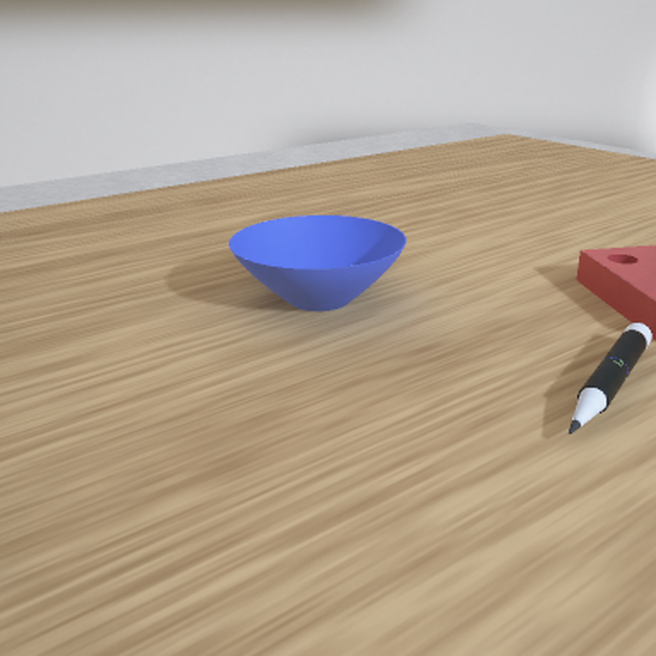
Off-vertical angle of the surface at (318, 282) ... 37 deg
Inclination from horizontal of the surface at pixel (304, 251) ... 47 deg
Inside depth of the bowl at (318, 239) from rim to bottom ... 3.7 cm
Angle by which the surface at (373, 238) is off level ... 54 deg
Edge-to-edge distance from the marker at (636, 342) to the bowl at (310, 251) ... 13.7 cm
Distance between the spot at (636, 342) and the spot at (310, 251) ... 23.1 cm
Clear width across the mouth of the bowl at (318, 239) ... 11.3 cm
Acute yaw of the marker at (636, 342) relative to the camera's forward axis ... 36 deg
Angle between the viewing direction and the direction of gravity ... 65 deg
